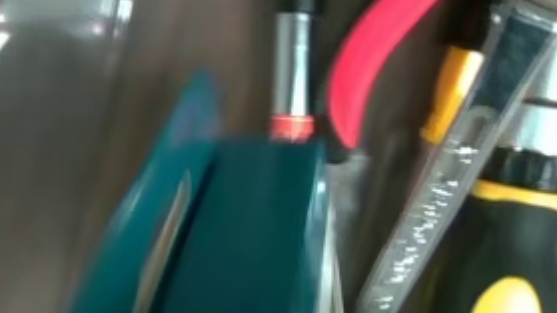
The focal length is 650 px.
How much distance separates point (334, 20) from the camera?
0.172 m

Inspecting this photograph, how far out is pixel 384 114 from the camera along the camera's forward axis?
172 millimetres

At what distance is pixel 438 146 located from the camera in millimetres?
145

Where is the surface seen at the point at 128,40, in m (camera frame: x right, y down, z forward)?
(-0.043, -0.033, 0.182)

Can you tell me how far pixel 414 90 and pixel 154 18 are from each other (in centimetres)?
7.3

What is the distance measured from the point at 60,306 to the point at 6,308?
0.77 inches

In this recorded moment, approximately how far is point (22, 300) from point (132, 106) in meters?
0.074

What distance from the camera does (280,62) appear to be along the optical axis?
0.548 feet

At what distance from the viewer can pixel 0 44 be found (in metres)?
0.189

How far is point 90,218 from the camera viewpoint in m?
0.192

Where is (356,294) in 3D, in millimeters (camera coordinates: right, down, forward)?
(21, 38, 178)

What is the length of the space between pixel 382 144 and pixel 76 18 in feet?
0.304

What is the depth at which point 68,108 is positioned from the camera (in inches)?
7.40

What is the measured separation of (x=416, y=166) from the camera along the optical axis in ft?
0.565

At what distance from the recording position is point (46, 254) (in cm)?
19.6

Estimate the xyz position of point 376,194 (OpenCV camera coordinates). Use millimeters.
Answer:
(26, 10, 176)
